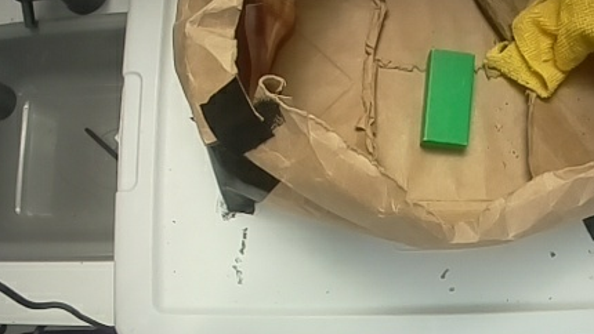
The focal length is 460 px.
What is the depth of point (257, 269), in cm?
28.5
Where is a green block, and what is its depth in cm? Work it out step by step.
Position in the image: (448, 98)
Edges: (444, 148), (453, 52)
Size in pixels = √((453 − 444)² + (148 − 52)²) = 96 px
Actual size ≈ 6.2 cm
Depth = focal length × actual size / size in pixels = 460 × 6.2 / 96 = 29.7 cm
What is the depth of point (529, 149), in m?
0.283
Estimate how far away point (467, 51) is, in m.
0.299
